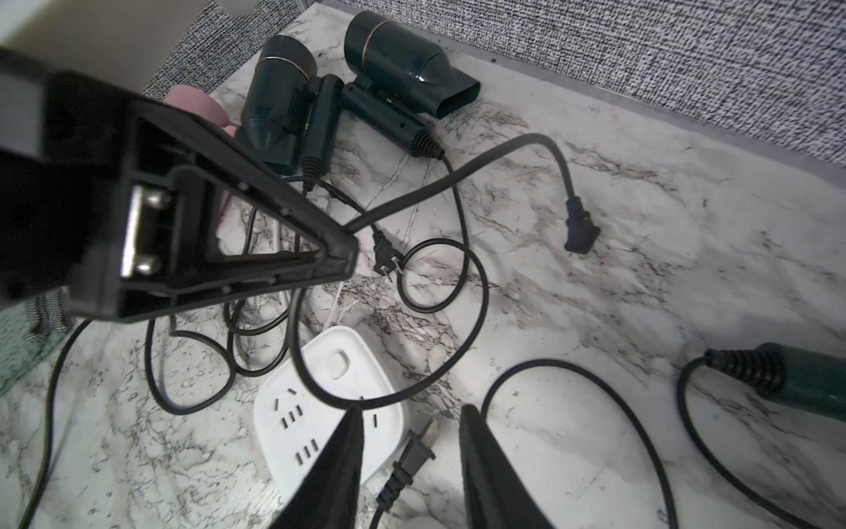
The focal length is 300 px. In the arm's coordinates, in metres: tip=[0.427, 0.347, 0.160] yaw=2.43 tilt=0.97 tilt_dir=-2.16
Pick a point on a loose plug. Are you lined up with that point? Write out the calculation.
Loose plug: pixel (413, 453)
Going straight down, the gripper lands at: (447, 427)
Gap right in the picture ≈ -0.022 m
Gap up in the picture ≈ -0.015 m
Picture right, in the arm's axes = (cos(yaw), sin(yaw)) = (cos(2.43), sin(2.43)) = (-0.757, 0.653)
Picture up, in the arm's axes = (-sin(yaw), cos(yaw)) = (-0.653, -0.757)
Move = gap right × picture right + gap up × picture up = -0.022 × (-0.757, 0.653) + (-0.015) × (-0.653, -0.757) = (0.026, -0.003) m
Goal = tip + move = (0.427, 0.347) + (0.026, -0.003) = (0.453, 0.344) m
Length of the move = √(0.026² + (-0.003)²) = 0.026 m
Lined up (within 0.02 m)? 0.026 ≥ 0.02, so no
